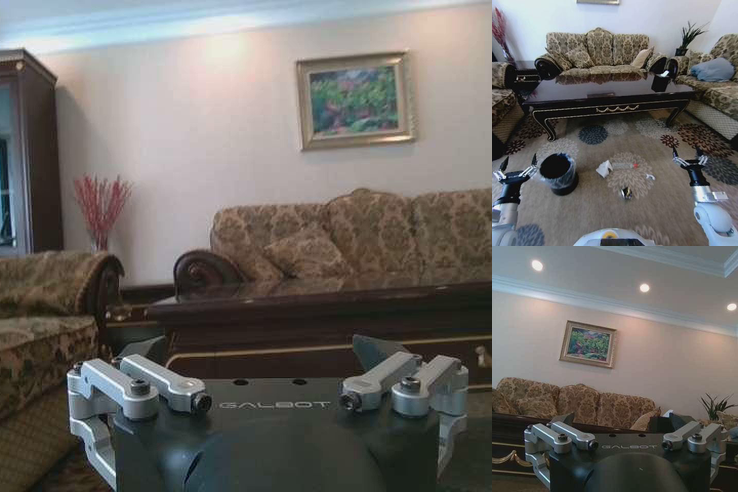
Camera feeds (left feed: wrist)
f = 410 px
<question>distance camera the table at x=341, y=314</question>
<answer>~77.5 centimeters</answer>
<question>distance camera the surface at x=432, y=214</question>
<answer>~260.0 centimeters</answer>
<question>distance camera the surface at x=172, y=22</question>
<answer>~309.5 centimeters</answer>
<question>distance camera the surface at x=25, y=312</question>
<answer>~137.0 centimeters</answer>
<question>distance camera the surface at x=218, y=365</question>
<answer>~80.2 centimeters</answer>
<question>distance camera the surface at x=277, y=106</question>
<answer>~302.2 centimeters</answer>
